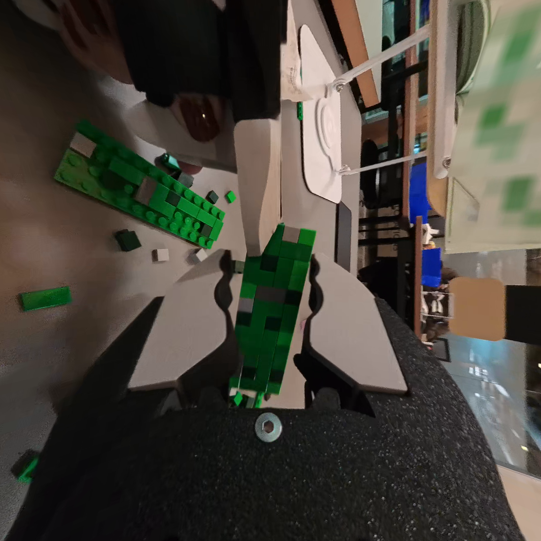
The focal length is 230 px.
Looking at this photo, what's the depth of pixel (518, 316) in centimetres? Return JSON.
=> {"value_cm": 114.7}
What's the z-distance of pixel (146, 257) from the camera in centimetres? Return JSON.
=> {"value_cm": 14.4}
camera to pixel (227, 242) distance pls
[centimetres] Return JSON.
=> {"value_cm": 20.3}
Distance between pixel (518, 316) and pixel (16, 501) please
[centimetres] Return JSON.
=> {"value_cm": 172.6}
